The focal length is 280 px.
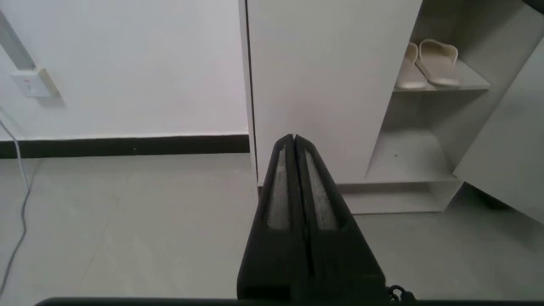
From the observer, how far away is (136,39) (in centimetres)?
75.3

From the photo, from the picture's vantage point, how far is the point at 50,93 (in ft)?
2.72

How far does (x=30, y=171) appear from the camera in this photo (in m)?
0.97

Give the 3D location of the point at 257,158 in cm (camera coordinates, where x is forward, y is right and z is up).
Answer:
(64.7, -2.8, -0.5)

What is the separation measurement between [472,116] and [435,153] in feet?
0.49

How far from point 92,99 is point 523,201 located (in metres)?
1.21

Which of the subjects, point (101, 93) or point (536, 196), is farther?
point (101, 93)

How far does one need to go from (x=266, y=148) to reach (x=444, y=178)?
49.8 centimetres

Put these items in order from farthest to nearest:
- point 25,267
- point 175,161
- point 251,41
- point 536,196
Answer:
point 175,161
point 25,267
point 536,196
point 251,41

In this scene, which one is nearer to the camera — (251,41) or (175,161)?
(251,41)

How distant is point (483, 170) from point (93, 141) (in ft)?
3.86

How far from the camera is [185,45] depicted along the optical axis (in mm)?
768

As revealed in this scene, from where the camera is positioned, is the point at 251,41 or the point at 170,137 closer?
the point at 251,41

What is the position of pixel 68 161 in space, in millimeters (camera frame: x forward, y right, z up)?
(995, -723, -20)

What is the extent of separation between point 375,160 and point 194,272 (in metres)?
0.58

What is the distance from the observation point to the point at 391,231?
0.82 m

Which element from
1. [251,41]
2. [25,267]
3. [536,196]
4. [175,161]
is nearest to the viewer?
[251,41]

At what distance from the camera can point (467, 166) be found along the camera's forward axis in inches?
27.59

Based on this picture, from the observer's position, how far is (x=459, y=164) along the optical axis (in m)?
0.71

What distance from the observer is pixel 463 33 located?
718 mm

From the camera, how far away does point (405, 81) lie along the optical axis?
2.009ft

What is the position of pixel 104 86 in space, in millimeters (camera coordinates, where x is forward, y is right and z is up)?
(841, -503, 213)

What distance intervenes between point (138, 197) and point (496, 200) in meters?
1.15
